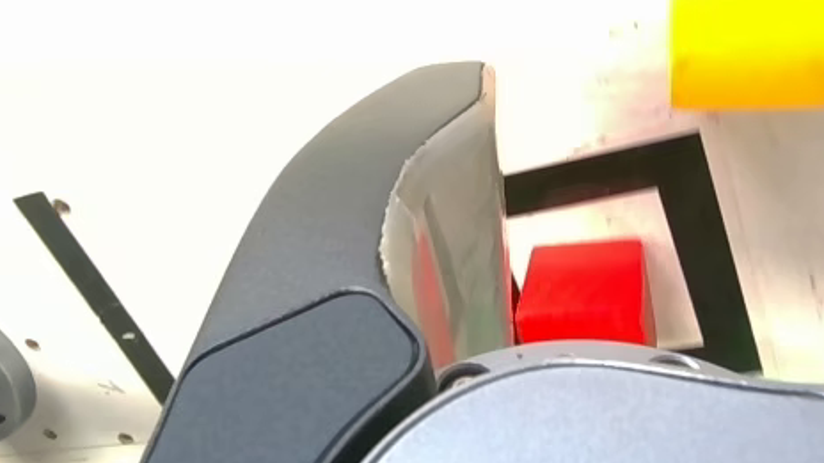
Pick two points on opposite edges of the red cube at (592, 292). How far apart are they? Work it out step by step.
Physical size ≈ 4.2 cm
Endpoints: (522, 292), (649, 292)
Size in the image = 649 − 522 = 127 px
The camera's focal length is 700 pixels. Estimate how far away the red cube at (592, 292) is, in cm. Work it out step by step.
Depth = focal length × physical size ÷ size in the image = 700 × 4.2 ÷ 127 = 23.1 cm
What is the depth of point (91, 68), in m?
0.26
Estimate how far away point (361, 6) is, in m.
0.23
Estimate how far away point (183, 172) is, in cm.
27.7
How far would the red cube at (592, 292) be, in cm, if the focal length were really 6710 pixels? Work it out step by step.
Depth = focal length × physical size ÷ size in the image = 6710 × 4.2 ÷ 127 = 221.9 cm
